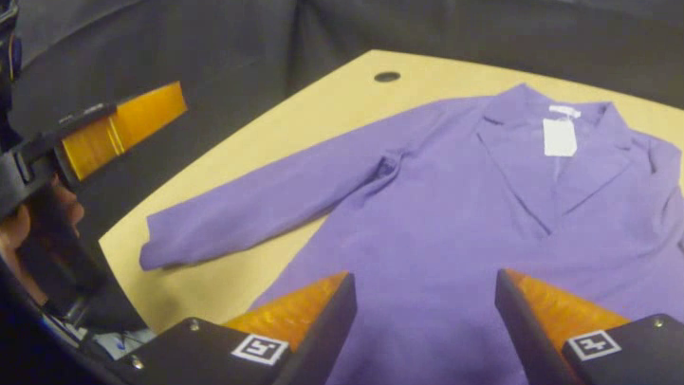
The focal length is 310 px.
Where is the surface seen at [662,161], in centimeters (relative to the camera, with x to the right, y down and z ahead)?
(39.2, -2.1, 22.0)

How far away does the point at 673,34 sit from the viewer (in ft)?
0.70

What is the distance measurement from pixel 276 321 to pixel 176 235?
266 millimetres

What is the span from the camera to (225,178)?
41.5cm

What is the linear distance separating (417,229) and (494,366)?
0.17 meters

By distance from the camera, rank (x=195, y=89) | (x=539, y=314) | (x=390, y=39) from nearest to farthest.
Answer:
(x=539, y=314)
(x=390, y=39)
(x=195, y=89)

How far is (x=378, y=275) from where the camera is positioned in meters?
0.26

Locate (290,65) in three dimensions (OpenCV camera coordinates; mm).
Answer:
(-205, -490, 988)

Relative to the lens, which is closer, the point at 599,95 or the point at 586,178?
the point at 586,178

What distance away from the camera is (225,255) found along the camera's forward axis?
322 mm

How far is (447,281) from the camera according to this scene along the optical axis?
0.797 feet

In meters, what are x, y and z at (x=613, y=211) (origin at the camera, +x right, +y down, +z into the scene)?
(0.270, 0.038, 0.221)

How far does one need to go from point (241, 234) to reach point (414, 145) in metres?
0.24

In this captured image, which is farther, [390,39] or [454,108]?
[390,39]

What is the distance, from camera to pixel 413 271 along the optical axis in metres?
0.26

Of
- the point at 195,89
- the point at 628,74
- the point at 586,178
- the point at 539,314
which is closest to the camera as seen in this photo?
the point at 539,314

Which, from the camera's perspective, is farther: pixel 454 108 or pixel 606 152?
pixel 454 108

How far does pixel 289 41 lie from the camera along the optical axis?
0.91 meters

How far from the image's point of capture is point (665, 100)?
30.8 cm

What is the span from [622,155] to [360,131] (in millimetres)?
369

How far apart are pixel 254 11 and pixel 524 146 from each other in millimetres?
906

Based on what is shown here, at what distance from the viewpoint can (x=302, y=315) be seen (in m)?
0.12

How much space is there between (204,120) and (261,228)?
809 millimetres
